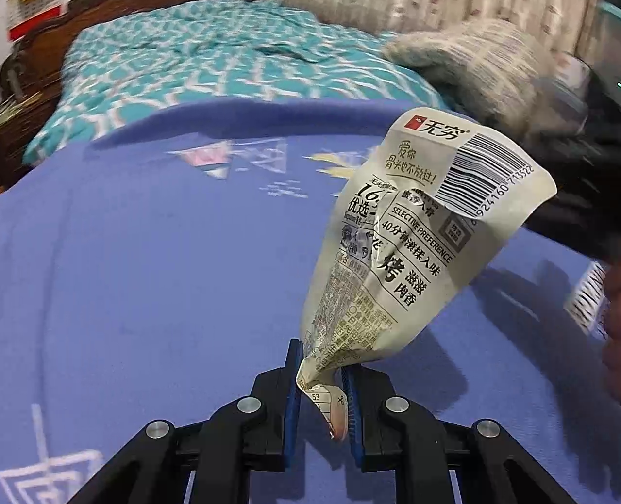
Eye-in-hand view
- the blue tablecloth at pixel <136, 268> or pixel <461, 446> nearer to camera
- Between the blue tablecloth at pixel <136, 268> and pixel <461, 446>, the one that comes first in depth is pixel <461, 446>.
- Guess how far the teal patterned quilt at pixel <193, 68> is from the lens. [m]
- Measured from the camera, the teal patterned quilt at pixel <193, 68> is 0.658 m away.
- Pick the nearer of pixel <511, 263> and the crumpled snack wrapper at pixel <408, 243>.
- Of pixel <511, 263> and the crumpled snack wrapper at pixel <408, 243>, the camera is closer to the crumpled snack wrapper at pixel <408, 243>.
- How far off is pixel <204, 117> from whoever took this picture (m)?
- The range from the camera to pixel <204, 117> is 0.328 m.
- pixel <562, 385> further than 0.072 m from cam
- yes
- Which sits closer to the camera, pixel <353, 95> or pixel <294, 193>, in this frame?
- Between pixel <353, 95> and pixel <294, 193>, the lens is nearest to pixel <294, 193>.
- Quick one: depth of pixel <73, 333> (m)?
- The camera sees pixel <73, 333> at a depth of 0.136 m.
